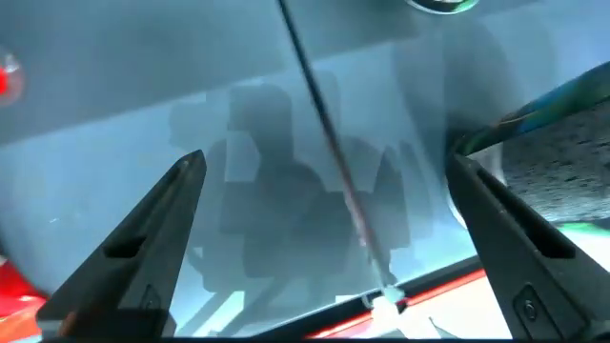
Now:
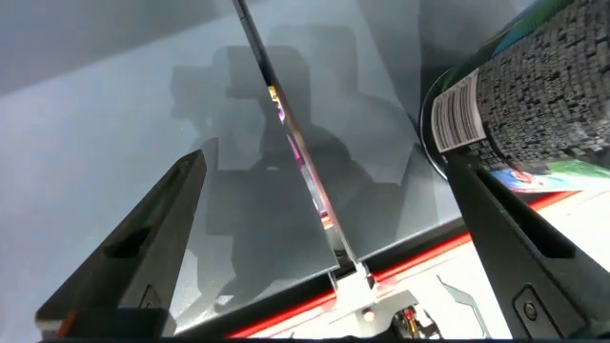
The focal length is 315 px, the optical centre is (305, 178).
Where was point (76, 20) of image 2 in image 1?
[160, 59]
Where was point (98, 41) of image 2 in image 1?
[177, 78]
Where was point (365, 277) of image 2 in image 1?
[396, 302]
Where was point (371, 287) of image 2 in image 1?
[400, 311]
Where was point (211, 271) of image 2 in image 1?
[262, 286]
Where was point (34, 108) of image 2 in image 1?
[116, 130]
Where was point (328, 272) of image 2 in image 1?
[364, 296]
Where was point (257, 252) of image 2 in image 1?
[305, 272]
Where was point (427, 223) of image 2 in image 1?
[452, 256]
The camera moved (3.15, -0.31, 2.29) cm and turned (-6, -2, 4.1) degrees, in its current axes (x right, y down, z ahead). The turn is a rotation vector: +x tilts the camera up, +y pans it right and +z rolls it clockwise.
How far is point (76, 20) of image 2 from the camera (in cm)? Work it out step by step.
In image 1: (160, 59)
Lens distortion: small
With the camera's turn undone = (160, 59) rotated by (6, 2, -4.1) degrees = (158, 33)
Shift in x = 158 - 76 = 82 px
Pixels from centre = 158 - 305 = -147 px
Depth = (focal length * move right - pixels from centre * move ahead) / shift = (315 * 3.15 - (-147) * 2.29) / 82 = (992.25 - (-336.63)) / 82 = 1328.88 / 82 = 16.2 cm
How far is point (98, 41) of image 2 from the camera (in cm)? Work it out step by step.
In image 1: (177, 78)
Lens distortion: small
With the camera's turn undone = (177, 78) rotated by (6, 2, -4.1) degrees = (177, 51)
Shift in x = 177 - 98 = 79 px
Pixels from centre = 177 - 305 = -128 px
Depth = (focal length * move right - pixels from centre * move ahead) / shift = (315 * 3.15 - (-128) * 2.29) / 79 = (992.25 - (-293.12)) / 79 = 1285.37 / 79 = 16.3 cm
